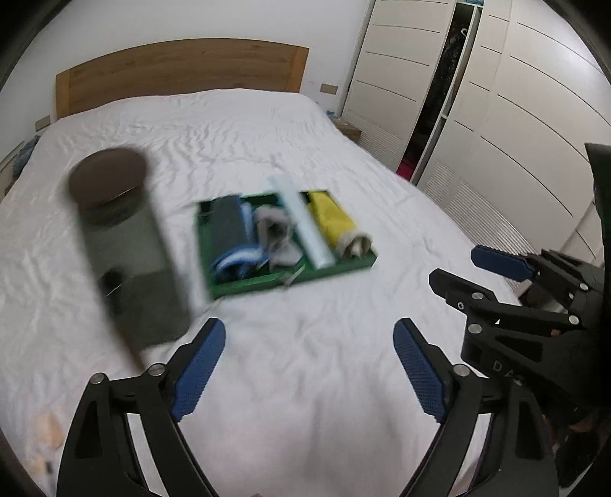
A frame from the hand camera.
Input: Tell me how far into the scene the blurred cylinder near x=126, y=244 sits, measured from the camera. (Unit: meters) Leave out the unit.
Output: 0.163
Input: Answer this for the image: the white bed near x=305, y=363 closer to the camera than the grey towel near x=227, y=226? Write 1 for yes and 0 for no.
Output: 1
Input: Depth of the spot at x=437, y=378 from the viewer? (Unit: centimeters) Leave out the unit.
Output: 6.6
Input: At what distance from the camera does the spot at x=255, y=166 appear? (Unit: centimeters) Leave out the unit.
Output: 61.5
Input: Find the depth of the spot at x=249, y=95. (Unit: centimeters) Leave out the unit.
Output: 102.2
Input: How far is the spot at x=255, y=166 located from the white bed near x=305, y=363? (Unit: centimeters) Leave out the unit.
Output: 53.0
